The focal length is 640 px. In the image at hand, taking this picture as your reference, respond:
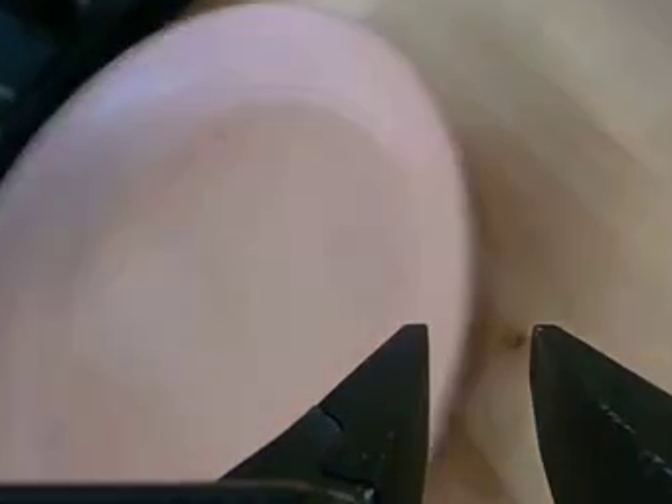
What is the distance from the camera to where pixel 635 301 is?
141mm

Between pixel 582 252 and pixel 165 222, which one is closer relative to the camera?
pixel 582 252

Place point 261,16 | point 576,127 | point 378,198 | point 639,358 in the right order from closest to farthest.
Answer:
point 639,358, point 576,127, point 378,198, point 261,16

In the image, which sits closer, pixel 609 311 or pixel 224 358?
pixel 609 311

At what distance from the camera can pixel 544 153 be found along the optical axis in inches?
6.57

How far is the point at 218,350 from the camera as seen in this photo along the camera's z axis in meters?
0.209

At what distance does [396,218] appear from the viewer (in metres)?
0.187

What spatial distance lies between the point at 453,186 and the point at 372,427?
0.108 meters

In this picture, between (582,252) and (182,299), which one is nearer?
(582,252)

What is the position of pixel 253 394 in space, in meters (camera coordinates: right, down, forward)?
(-0.023, 0.042, 0.195)

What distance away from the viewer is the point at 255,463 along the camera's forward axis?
0.064 metres

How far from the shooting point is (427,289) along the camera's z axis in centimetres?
17.0

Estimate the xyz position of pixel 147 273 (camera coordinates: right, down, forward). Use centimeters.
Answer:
(-6.6, 0.8, 24.0)

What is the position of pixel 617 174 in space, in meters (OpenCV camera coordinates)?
(0.071, -0.019, 0.153)

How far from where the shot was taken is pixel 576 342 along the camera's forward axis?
9.4 centimetres

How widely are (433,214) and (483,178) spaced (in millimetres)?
18

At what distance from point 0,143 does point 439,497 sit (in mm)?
236

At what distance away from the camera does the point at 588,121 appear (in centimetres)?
16.3

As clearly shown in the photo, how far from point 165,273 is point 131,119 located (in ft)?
0.198

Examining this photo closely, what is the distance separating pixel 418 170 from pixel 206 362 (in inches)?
3.58

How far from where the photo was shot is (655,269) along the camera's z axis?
5.54 inches

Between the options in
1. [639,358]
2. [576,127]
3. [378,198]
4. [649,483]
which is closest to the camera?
[649,483]

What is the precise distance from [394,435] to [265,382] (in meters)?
0.130
